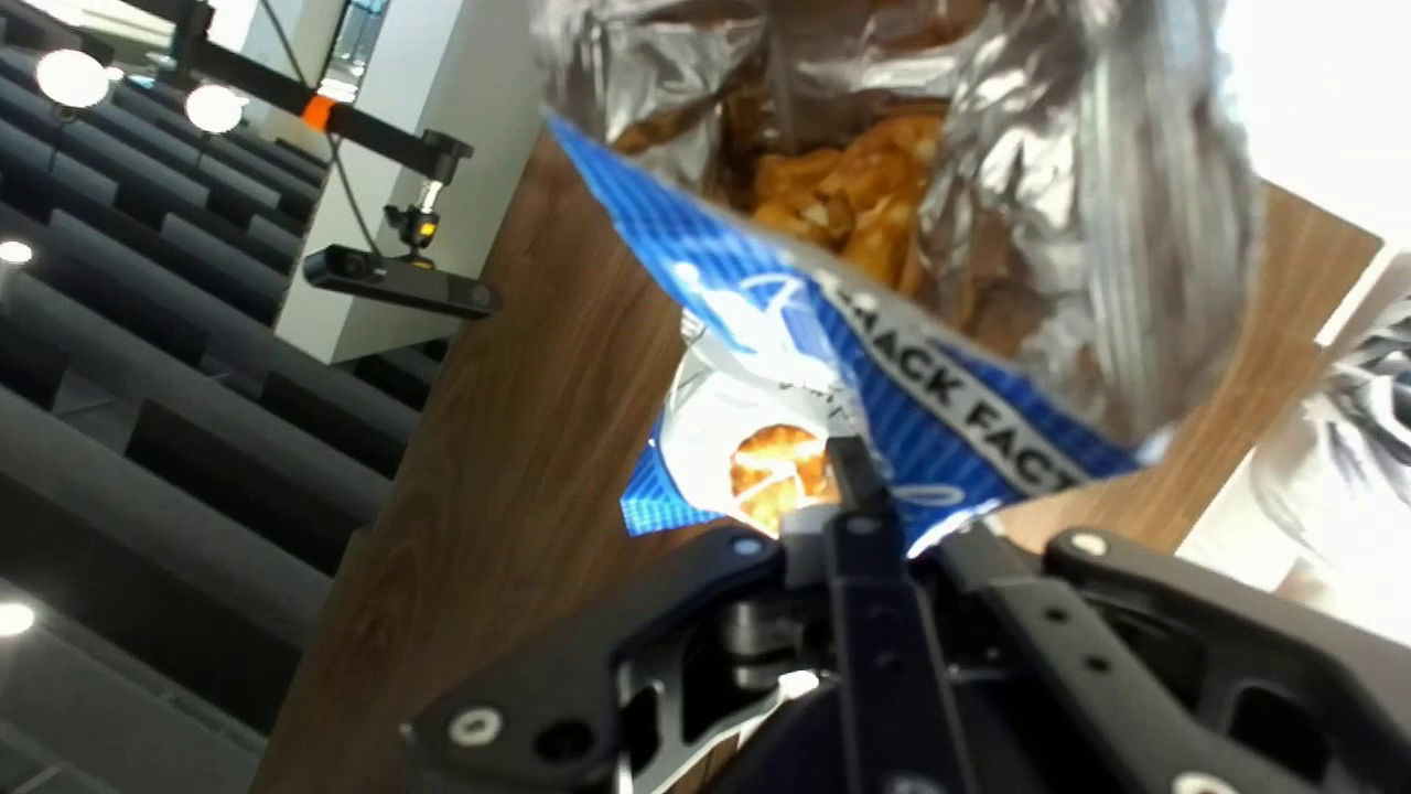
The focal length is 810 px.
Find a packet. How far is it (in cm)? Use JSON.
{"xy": [1021, 340], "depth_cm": 12.1}
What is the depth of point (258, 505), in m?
3.013
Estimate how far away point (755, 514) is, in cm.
17.2
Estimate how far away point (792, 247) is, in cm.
12.5
